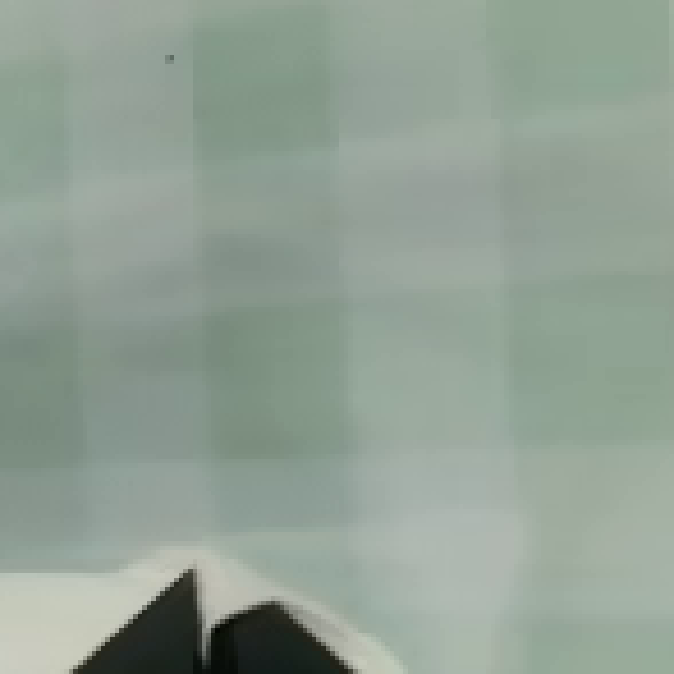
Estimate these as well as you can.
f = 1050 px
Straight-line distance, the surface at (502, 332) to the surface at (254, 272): 6.5cm.
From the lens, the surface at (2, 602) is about 29.0cm away.
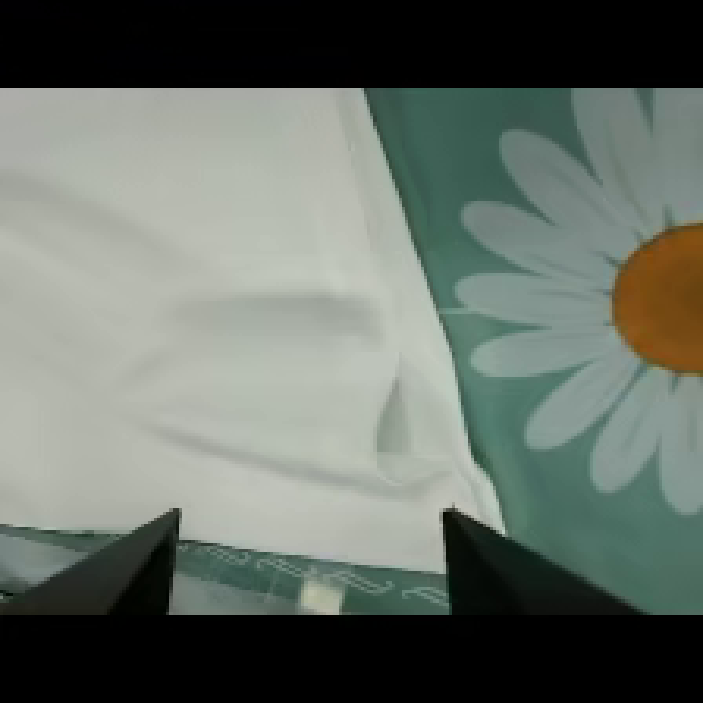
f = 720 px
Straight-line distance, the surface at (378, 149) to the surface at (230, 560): 22.0cm.
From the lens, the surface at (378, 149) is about 20.1cm away.
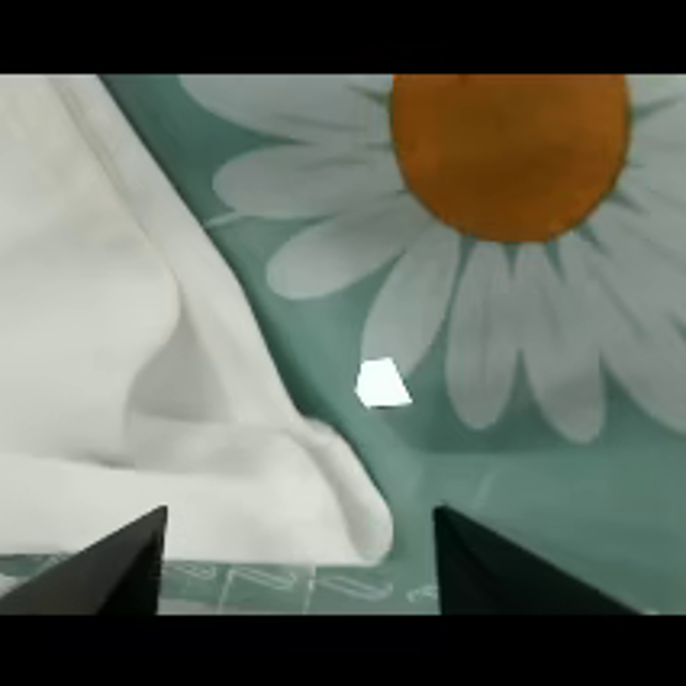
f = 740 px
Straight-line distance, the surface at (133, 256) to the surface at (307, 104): 6.9cm.
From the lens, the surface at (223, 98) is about 15.3cm away.
